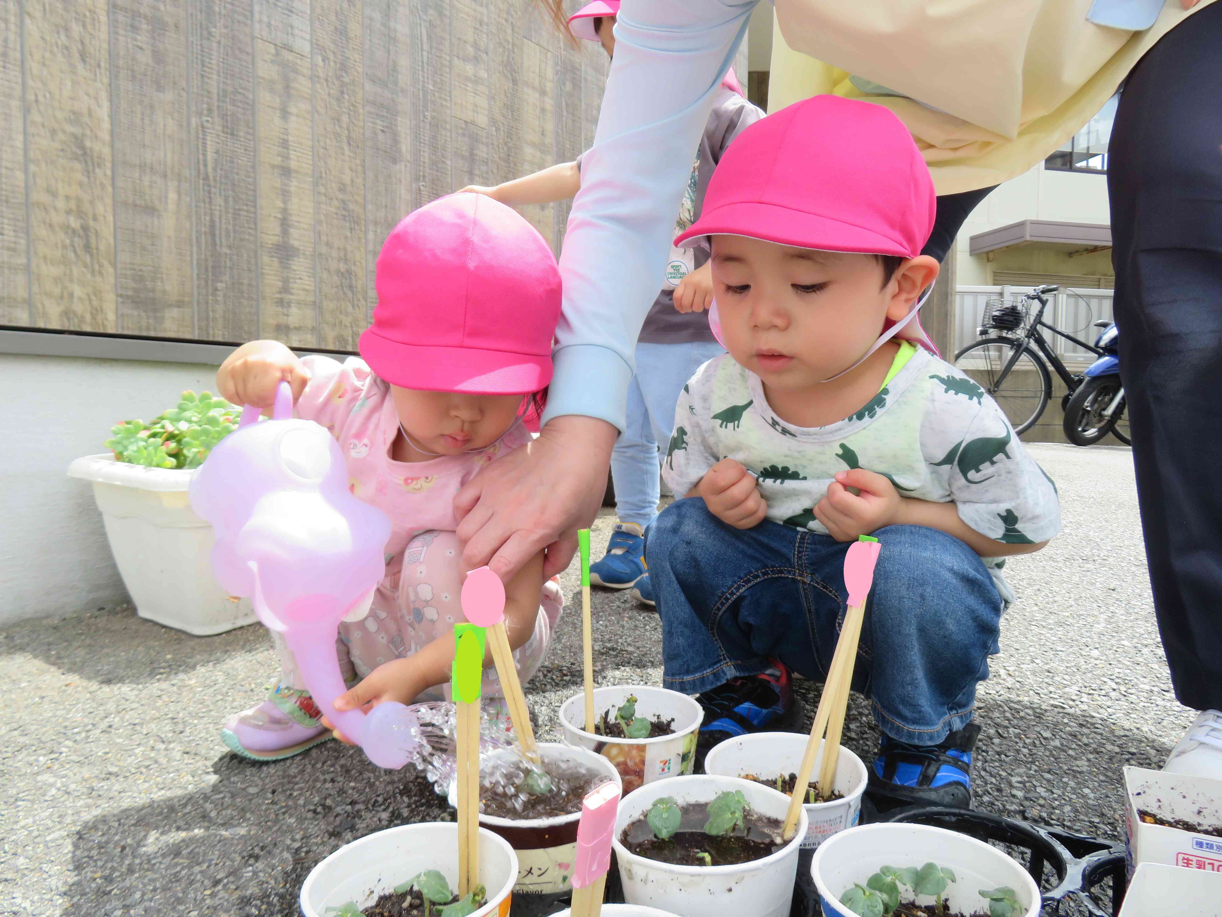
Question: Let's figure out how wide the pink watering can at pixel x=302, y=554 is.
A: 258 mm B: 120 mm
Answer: B

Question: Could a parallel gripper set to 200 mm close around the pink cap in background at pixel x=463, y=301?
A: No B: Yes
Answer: B

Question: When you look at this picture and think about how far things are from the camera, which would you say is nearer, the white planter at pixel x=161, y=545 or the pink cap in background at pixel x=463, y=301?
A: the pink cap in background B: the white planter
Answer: A

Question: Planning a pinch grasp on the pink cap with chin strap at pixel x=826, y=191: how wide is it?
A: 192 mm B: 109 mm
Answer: A

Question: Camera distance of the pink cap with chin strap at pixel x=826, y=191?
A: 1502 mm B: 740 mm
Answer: B

